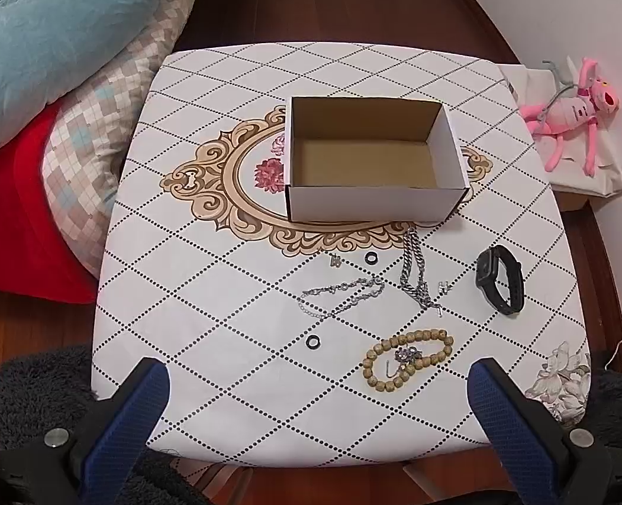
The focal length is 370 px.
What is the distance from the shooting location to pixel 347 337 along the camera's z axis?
34.2 centimetres

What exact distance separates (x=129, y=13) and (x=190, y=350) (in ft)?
1.718

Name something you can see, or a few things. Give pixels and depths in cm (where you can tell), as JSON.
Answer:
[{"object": "empty white cardboard box", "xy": [375, 202], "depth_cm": 35.1}, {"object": "teal quilt", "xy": [16, 29]}, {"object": "thick silver chain", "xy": [416, 278]}, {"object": "wooden bead bracelet", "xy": [404, 359]}, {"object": "patterned table", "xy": [253, 102], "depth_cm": 45.5}, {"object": "black smartwatch", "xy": [500, 281], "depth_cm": 36.4}]

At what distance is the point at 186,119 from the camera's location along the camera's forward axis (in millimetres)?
443

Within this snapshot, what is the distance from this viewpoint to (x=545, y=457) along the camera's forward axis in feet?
0.195

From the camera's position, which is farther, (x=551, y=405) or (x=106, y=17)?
(x=106, y=17)

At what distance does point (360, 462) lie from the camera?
30.0cm

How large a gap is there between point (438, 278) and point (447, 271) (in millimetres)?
13

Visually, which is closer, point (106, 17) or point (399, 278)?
point (399, 278)

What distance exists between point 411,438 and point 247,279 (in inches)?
8.86

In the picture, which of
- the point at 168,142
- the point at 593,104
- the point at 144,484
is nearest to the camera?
the point at 144,484

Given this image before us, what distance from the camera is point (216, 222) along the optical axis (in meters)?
0.386

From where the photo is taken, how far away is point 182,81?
0.474 m

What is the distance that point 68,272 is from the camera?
0.476 m

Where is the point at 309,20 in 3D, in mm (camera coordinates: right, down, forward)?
(-8, -912, 1224)

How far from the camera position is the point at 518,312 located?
1.149 ft

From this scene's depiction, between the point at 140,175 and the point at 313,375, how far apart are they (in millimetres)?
311

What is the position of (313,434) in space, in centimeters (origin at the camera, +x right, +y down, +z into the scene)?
(0.2, 16.8, 30.6)
